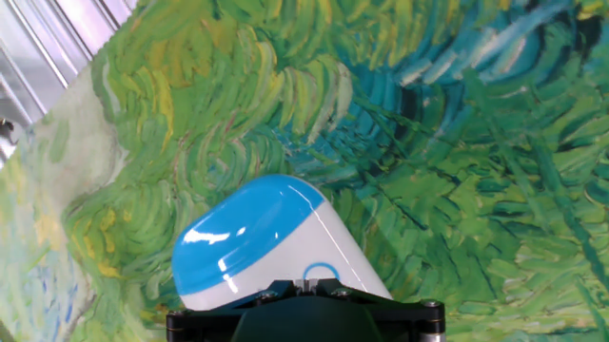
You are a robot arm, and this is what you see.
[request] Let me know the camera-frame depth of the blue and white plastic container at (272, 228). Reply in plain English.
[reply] The z-distance from the camera to the blue and white plastic container at (272, 228) is 31.1 centimetres.
